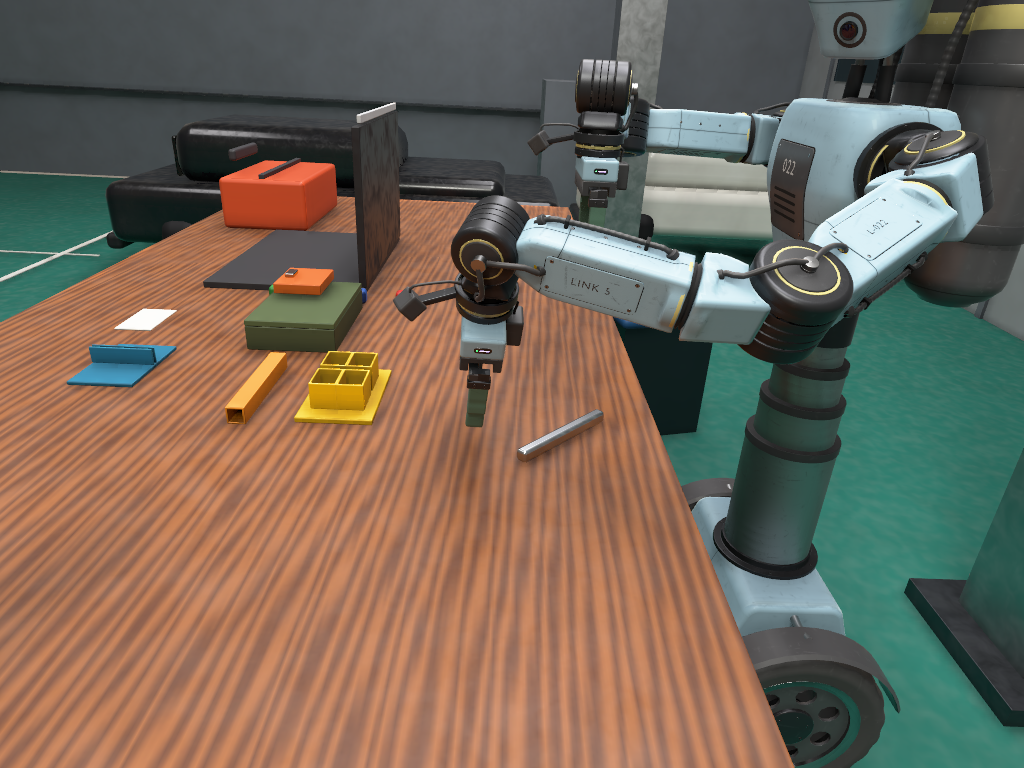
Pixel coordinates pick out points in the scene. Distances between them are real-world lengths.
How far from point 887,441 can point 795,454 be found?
64.96 inches

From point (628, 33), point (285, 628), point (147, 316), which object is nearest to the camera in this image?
point (285, 628)

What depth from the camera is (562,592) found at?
61.3cm

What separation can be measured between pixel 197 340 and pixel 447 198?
269.1 cm

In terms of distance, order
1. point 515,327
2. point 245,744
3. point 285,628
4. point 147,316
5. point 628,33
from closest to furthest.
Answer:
point 245,744, point 285,628, point 515,327, point 147,316, point 628,33

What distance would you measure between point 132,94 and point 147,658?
748.2 cm

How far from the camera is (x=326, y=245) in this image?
162.9cm

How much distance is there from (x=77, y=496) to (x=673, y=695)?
0.620m

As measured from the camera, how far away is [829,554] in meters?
1.913

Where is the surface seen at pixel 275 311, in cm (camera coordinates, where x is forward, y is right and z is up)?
(109.5, -38.2, 11.7)

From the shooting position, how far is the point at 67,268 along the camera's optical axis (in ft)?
13.067

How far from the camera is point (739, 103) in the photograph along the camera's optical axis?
21.493 feet

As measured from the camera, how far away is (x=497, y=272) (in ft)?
2.179

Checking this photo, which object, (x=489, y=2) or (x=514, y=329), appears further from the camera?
(x=489, y=2)

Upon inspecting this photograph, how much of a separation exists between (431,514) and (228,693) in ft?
0.853

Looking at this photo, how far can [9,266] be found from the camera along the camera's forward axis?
156.12 inches

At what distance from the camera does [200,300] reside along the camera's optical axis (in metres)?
1.274

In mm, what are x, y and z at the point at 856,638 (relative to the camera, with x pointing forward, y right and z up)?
(1629, 828, -612)

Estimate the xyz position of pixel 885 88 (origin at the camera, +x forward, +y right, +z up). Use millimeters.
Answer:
(964, 531, 420)

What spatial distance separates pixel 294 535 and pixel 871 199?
69.6 centimetres

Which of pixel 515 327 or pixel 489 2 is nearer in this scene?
pixel 515 327

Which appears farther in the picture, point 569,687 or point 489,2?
point 489,2

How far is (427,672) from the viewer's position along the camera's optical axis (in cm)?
52.6
